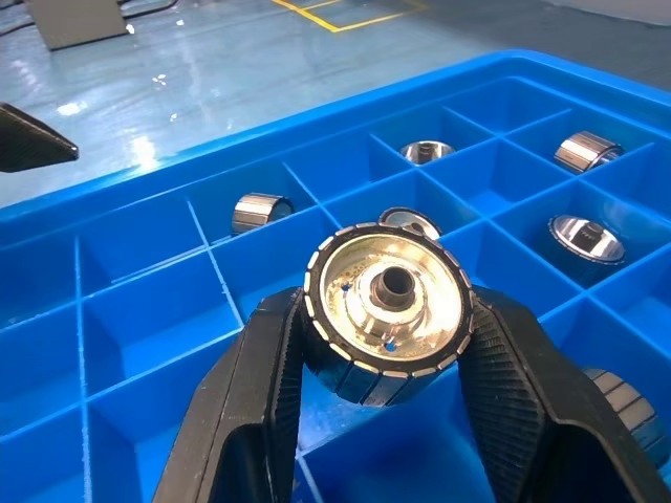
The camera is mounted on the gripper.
Q: Locate a ridged silver metal roller and estimate the distance from the camera (cm). Write "absent" for anything that's not in the picture.
A: 389,310, 7.9 centimeters
